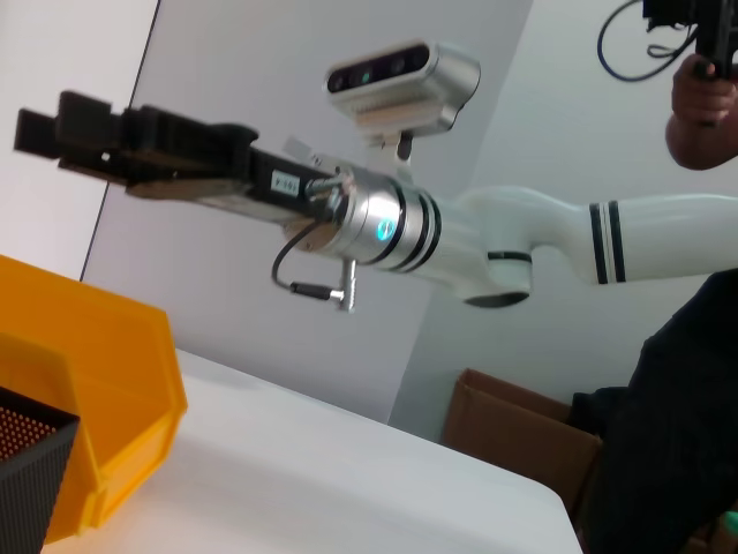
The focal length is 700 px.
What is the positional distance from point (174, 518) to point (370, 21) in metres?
0.557

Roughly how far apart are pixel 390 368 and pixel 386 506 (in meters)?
0.258

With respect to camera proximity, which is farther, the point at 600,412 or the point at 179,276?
the point at 600,412

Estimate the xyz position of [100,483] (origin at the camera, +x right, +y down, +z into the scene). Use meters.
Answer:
(-0.131, 0.102, 0.356)

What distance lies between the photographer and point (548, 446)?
234.5cm

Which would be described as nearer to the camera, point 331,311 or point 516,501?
point 516,501

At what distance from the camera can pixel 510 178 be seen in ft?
7.899

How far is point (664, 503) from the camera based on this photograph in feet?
3.496

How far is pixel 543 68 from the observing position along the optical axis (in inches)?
92.59

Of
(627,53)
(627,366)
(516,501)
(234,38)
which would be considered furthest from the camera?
(627,366)

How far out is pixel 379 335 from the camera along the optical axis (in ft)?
2.672

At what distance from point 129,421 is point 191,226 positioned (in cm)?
38.4

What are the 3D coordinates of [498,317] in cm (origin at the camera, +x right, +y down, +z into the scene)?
(49.6, 13.7, 254.3)

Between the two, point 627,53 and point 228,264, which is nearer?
point 228,264

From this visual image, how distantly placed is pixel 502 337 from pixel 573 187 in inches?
23.01

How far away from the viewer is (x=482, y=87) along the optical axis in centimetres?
78.1

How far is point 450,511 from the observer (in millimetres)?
604

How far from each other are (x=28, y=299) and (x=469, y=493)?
1.364 ft

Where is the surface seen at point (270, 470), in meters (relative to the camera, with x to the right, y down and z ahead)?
(-0.073, 0.153, 0.568)

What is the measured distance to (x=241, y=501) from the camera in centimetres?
50.6

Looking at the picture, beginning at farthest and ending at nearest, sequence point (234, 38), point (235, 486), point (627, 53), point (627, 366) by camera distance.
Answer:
point (627, 366) → point (627, 53) → point (234, 38) → point (235, 486)

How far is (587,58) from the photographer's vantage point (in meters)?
2.341

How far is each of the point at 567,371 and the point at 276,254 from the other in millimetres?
1965
